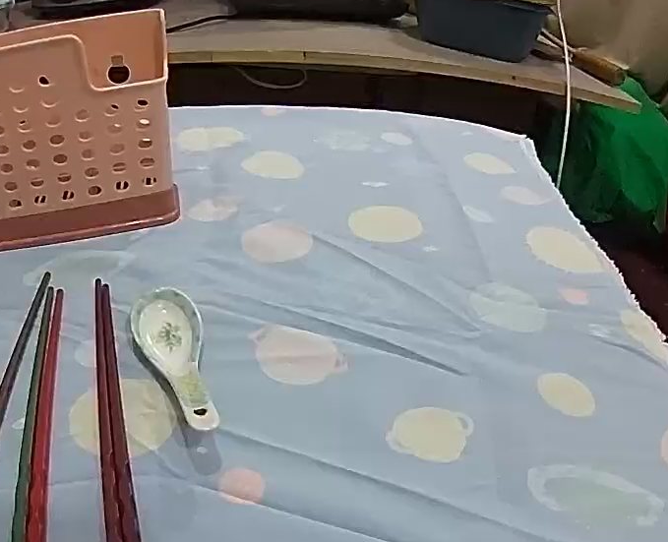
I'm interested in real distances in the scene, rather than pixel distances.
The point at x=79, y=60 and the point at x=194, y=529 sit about 28.0 cm from each other.
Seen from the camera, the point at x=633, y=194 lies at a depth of 93.8 cm.
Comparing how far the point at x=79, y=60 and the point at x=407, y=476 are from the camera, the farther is the point at x=79, y=60.
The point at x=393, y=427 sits 27.9 cm from the camera.
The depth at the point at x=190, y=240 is 40.0 cm.
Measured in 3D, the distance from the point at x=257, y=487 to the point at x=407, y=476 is 6.6 cm.
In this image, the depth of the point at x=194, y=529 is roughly 22.4 cm.
